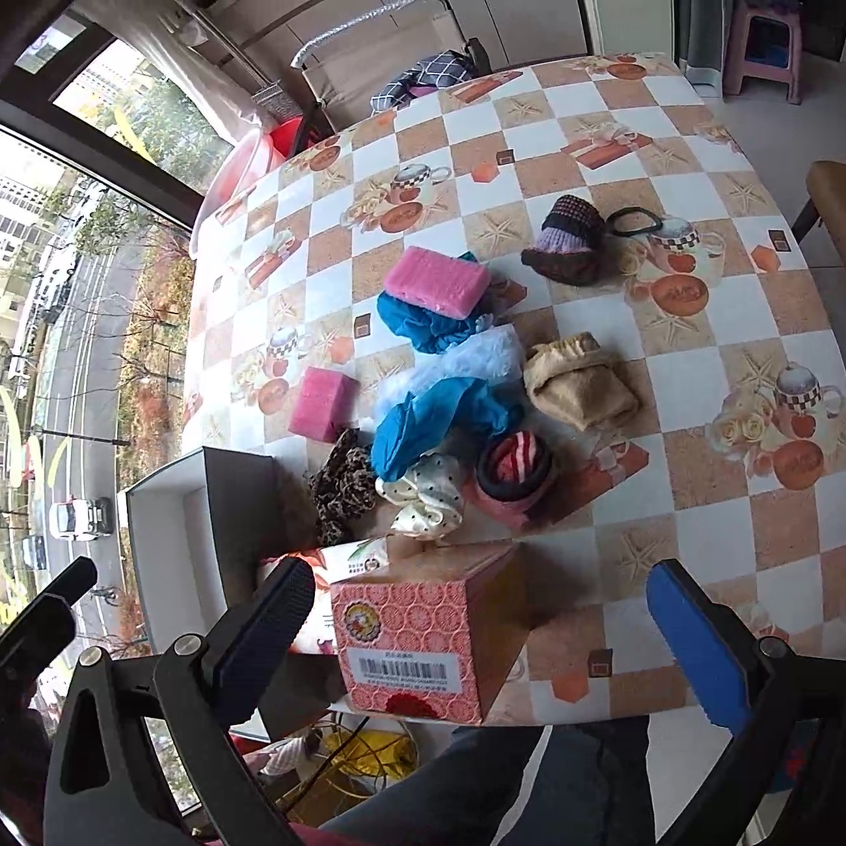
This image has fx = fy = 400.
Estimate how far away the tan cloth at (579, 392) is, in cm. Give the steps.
True span ≈ 7.0 cm
Edges: (549, 344), (601, 427)
Apparent span = √((601 − 549)² + (427 − 344)²) = 98 px
Distance = focal length × true span ÷ apparent span = 400 × 7.0 ÷ 98 = 28.6 cm
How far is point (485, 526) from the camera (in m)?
0.322
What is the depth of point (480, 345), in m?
0.300
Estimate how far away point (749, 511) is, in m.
0.263
